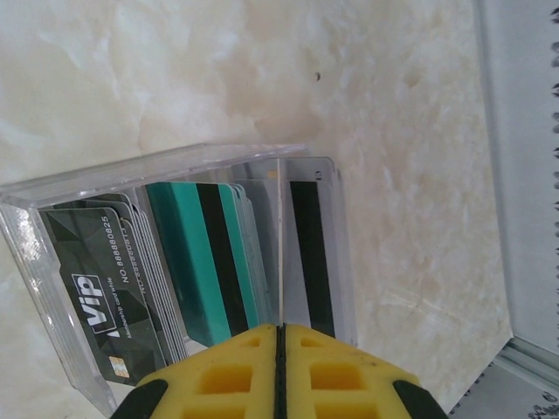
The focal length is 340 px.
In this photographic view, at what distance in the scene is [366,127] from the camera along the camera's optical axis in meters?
0.238

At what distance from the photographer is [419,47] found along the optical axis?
249mm

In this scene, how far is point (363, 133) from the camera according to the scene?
23.8 centimetres

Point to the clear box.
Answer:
[52,187]

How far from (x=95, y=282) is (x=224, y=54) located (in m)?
0.126

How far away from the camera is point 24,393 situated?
0.161 meters

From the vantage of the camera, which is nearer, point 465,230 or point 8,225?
point 8,225

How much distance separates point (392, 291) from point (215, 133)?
20.1 cm

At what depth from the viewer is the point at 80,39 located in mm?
145

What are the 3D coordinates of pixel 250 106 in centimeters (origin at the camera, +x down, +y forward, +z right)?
(-5.9, 19.1, -1.6)

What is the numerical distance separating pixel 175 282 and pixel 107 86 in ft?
0.307

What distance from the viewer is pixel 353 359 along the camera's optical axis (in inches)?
2.79

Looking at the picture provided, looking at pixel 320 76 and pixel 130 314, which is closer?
pixel 130 314

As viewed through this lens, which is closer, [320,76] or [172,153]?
[172,153]

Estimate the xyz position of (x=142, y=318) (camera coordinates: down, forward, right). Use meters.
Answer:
(0.041, 0.134, -0.054)

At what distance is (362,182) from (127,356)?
0.181 meters

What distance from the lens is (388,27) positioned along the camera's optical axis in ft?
0.753

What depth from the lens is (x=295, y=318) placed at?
16.2cm
